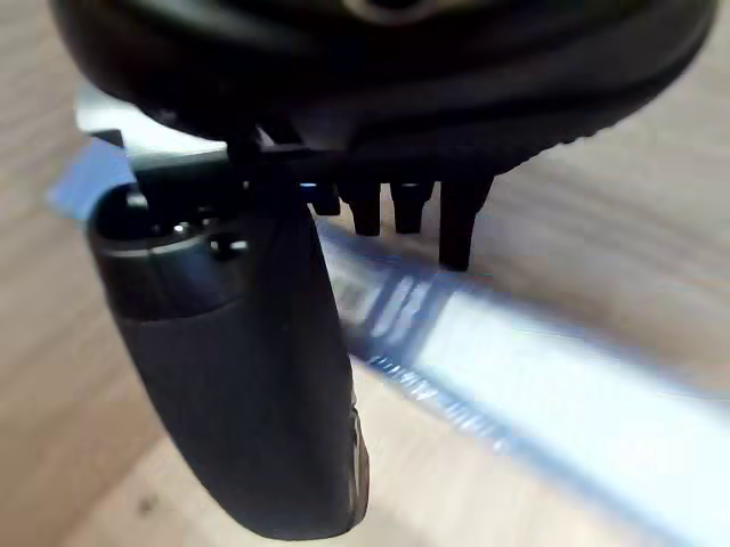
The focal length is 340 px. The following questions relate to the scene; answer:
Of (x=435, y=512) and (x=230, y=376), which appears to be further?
(x=435, y=512)

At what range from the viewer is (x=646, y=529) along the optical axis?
0.310 ft

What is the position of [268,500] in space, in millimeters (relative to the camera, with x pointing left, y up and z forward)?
(23, -49, 76)

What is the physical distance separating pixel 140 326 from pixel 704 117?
8.05 inches

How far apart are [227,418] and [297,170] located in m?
0.05

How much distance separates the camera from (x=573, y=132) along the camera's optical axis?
0.190ft

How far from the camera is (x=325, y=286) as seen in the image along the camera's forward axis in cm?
7.6

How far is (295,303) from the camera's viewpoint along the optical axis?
0.07 m

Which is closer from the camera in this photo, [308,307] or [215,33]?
[215,33]

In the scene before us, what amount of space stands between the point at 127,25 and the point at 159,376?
53 millimetres

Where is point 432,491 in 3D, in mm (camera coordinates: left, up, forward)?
(-42, -149, 239)

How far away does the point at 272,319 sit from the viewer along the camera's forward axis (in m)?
0.06

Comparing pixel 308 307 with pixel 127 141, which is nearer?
pixel 127 141

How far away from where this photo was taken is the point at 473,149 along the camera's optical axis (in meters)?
0.06

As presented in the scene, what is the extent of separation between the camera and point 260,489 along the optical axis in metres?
0.07

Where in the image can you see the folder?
(548, 365)

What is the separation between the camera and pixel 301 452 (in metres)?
0.07
